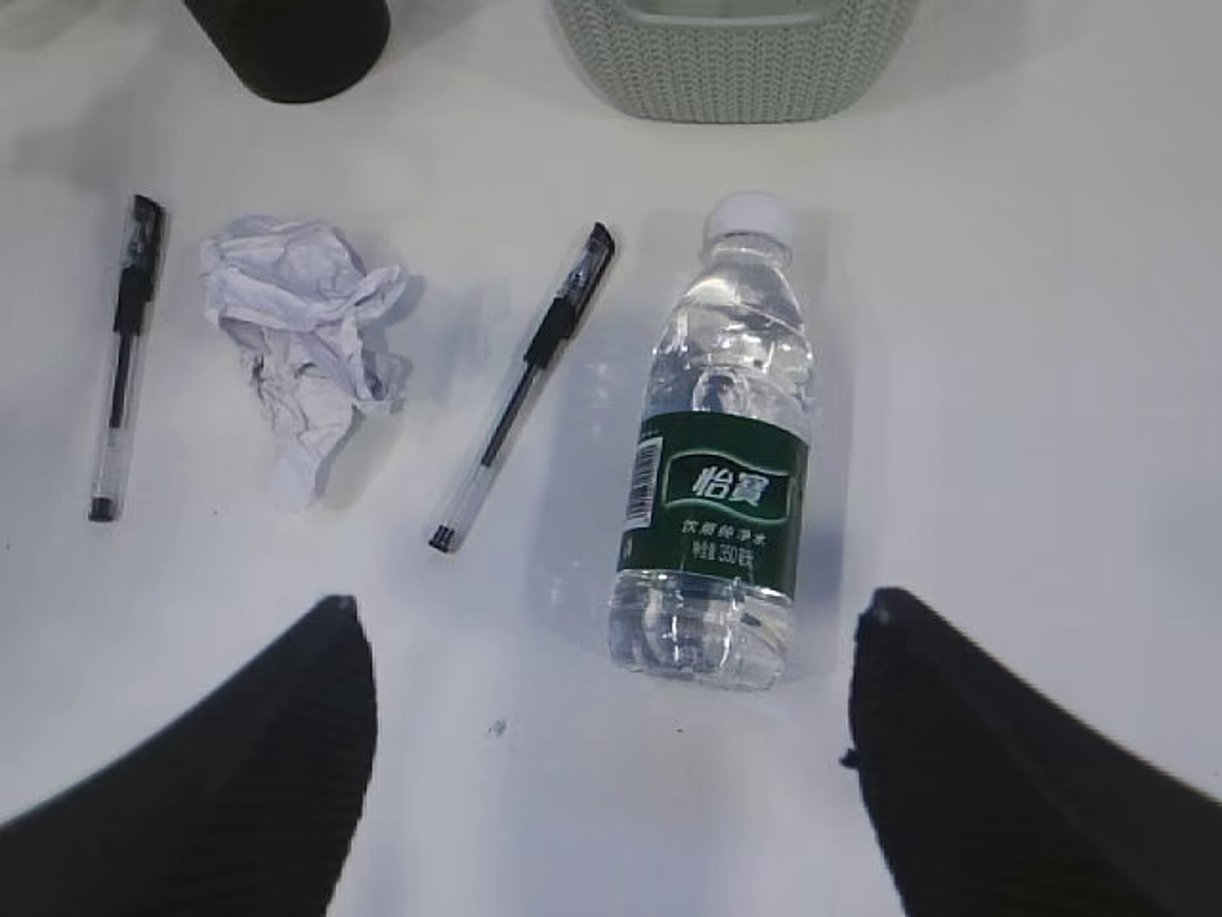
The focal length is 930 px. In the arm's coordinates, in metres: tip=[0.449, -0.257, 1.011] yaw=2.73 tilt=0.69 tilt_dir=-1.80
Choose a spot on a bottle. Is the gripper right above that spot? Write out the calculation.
Bottle: at (701, 600)
Spot straight below the gripper: (679, 644)
Offset right in the image ≈ 0.007 m
Offset up in the image ≈ 0.013 m
Image right, in the arm's axes = (cos(yaw), sin(yaw)) = (cos(2.73), sin(2.73)) = (-0.916, 0.400)
Image up, in the arm's axes = (-sin(yaw), cos(yaw)) = (-0.400, -0.916)
Move = offset right × image right + offset up × image up = 0.007 × (-0.916, 0.400) + 0.013 × (-0.400, -0.916) = (-0.012, -0.009) m
New position = tip + move = (0.449, -0.257) + (-0.012, -0.009) = (0.437, -0.266) m
Length of the move = √((-0.012)² + (-0.009)²) = 0.015 m
Lined up (within 0.02 m)? 0.015 < 0.02, so yes
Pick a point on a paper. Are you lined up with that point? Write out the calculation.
Paper: at (291, 291)
Spot straight below the gripper: (679, 644)
Offset right in the image ≈ -0.146 m
Offset up in the image ≈ 0.134 m
Image right, in the arm's axes = (cos(yaw), sin(yaw)) = (cos(2.73), sin(2.73)) = (-0.916, 0.400)
Image up, in the arm's axes = (-sin(yaw), cos(yaw)) = (-0.400, -0.916)
Move = offset right × image right + offset up × image up = -0.146 × (-0.916, 0.400) + 0.134 × (-0.400, -0.916) = (0.080, -0.181) m
New position = tip + move = (0.449, -0.257) + (0.080, -0.181) = (0.529, -0.438) m
Length of the move = √(0.080² + (-0.181)²) = 0.198 m
Lined up (within 0.02 m)? 0.198 ≥ 0.02, so no
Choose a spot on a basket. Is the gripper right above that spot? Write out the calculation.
Basket: at (799, 65)
Spot straight below the gripper: (679, 644)
Offset right in the image ≈ 0.049 m
Offset up in the image ≈ 0.212 m
Image right, in the arm's axes = (cos(yaw), sin(yaw)) = (cos(2.73), sin(2.73)) = (-0.916, 0.400)
Image up, in the arm's axes = (-sin(yaw), cos(yaw)) = (-0.400, -0.916)
Move = offset right × image right + offset up × image up = 0.049 × (-0.916, 0.400) + 0.212 × (-0.400, -0.916) = (-0.130, -0.175) m
New position = tip + move = (0.449, -0.257) + (-0.130, -0.175) = (0.319, -0.432) m
Length of the move = √((-0.130)² + (-0.175)²) = 0.218 m
Lined up (within 0.02 m)? 0.218 ≥ 0.02, so no
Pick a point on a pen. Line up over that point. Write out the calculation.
Pen: at (146, 218)
Spot straight below the gripper: (679, 644)
Offset right in the image ≈ -0.237 m
Offset up in the image ≈ 0.191 m
Image right, in the arm's axes = (cos(yaw), sin(yaw)) = (cos(2.73), sin(2.73)) = (-0.916, 0.400)
Image up, in the arm's axes = (-sin(yaw), cos(yaw)) = (-0.400, -0.916)
Move = offset right × image right + offset up × image up = -0.237 × (-0.916, 0.400) + 0.191 × (-0.400, -0.916) = (0.141, -0.270) m
New position = tip + move = (0.449, -0.257) + (0.141, -0.270) = (0.590, -0.527) m
Length of the move = √(0.141² + (-0.270)²) = 0.305 m
Lined up before moving (within 0.02 m)? 0.305 ≥ 0.02, so no
